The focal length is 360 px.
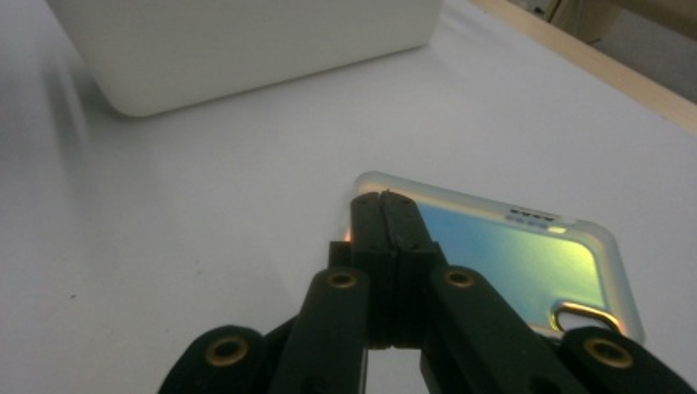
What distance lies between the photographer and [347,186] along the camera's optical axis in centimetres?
21.5

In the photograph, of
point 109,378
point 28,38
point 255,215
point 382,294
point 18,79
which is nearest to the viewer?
point 382,294

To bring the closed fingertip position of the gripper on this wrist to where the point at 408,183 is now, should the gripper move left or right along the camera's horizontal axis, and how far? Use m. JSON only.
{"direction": "right", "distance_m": 0.028}

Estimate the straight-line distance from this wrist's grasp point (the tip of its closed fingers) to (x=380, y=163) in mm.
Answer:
120

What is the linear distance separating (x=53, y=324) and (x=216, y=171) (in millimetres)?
105

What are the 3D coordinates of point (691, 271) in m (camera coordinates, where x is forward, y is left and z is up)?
(0.194, -0.188, -0.041)

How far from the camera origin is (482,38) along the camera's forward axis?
34.0 cm

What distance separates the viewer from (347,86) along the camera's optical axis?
27.6 centimetres

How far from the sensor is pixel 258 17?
21.9cm

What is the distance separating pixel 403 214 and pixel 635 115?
0.293 m

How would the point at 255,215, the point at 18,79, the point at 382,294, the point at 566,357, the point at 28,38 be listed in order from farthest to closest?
the point at 28,38 > the point at 18,79 > the point at 255,215 > the point at 382,294 > the point at 566,357

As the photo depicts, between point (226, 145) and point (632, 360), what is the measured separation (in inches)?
8.67

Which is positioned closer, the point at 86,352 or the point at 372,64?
the point at 86,352

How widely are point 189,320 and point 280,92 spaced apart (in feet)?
0.562

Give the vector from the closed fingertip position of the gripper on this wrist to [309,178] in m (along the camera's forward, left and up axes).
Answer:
(0.104, 0.032, 0.018)

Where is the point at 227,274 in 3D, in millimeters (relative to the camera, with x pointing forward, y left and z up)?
(175, 59, -38)

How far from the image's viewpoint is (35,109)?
23.5 cm

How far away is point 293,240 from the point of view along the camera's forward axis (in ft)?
0.619

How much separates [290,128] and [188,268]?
0.112 meters

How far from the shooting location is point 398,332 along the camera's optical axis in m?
0.076

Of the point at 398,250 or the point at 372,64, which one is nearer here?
the point at 398,250

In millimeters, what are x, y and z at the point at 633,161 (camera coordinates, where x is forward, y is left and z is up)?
(247, -199, 24)

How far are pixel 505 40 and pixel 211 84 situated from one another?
10.84 inches

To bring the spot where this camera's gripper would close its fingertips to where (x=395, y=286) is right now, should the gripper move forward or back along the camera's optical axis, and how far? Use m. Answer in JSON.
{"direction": "back", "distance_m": 0.035}

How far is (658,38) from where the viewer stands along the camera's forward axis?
157.5 centimetres

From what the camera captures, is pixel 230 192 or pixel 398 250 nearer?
pixel 398 250

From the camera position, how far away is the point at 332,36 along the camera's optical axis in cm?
25.7
